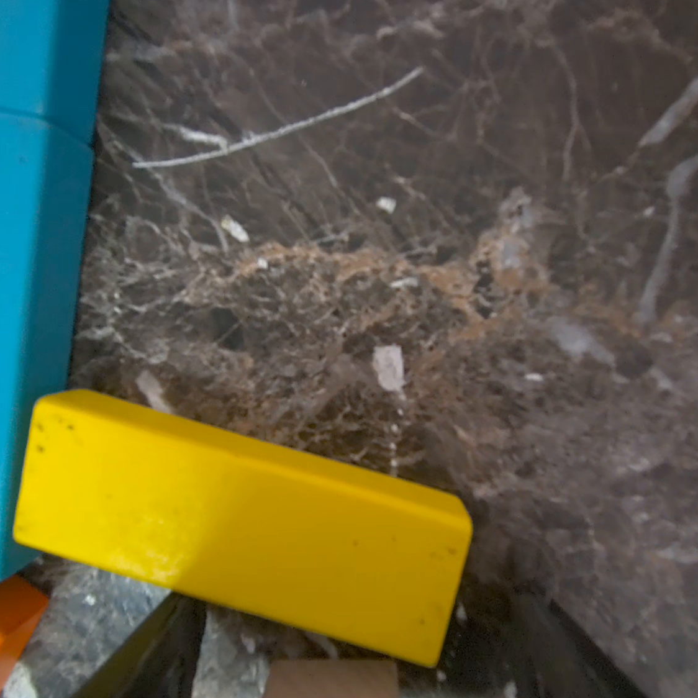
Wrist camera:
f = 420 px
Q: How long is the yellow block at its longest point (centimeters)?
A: About 8.8 cm, I think.
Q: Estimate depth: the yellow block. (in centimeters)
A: That's 8.1 cm.
